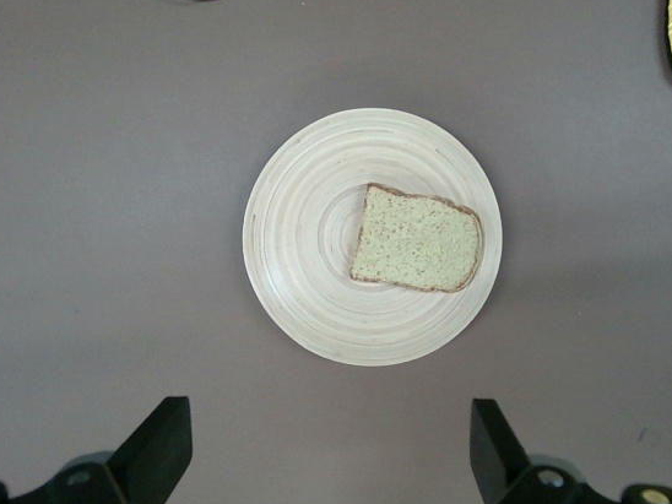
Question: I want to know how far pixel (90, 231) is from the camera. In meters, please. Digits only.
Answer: 0.628

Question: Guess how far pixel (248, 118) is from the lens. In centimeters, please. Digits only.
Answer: 59.2

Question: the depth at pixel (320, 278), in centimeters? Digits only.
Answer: 59.0

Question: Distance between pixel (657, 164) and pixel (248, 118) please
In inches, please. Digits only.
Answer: 19.6

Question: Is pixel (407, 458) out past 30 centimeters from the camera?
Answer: yes

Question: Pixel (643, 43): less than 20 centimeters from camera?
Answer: no

